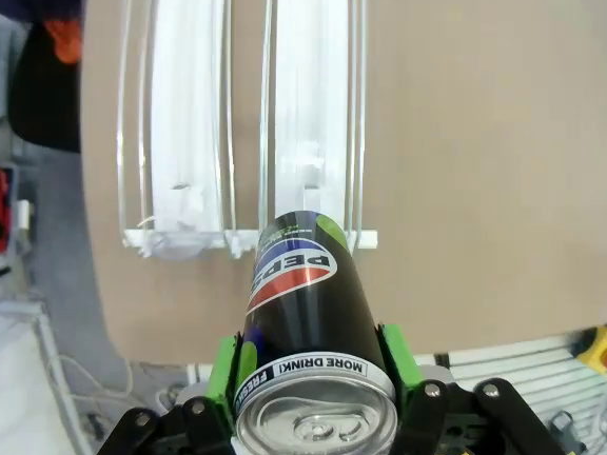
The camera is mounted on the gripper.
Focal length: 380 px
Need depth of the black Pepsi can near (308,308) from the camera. Roughly 0.132 meters from the viewpoint.
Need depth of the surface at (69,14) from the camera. Roughly 0.685 meters from the viewpoint.
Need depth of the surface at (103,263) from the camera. Roughly 0.367 meters from the viewpoint.
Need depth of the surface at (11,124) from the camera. Roughly 0.791 meters from the viewpoint.
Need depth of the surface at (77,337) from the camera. Roughly 1.332 meters from the viewpoint.
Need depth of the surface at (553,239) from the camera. Roughly 0.377 meters from the viewpoint.
